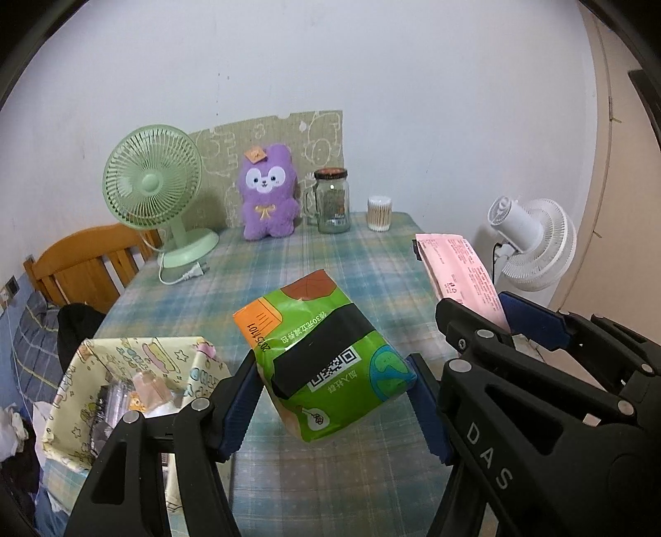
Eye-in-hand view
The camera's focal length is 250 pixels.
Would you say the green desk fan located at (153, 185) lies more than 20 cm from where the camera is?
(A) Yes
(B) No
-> (A)
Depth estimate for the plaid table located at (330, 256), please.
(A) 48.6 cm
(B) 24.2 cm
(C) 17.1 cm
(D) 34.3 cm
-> (A)
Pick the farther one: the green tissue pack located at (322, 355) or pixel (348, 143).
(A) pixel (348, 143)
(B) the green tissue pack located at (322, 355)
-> (A)
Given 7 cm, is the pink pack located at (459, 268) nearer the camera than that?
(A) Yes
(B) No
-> (B)
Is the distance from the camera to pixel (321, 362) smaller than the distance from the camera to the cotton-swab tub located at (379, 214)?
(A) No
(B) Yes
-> (B)
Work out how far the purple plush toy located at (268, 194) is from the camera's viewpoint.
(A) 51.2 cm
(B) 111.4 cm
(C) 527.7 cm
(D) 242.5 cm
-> (A)
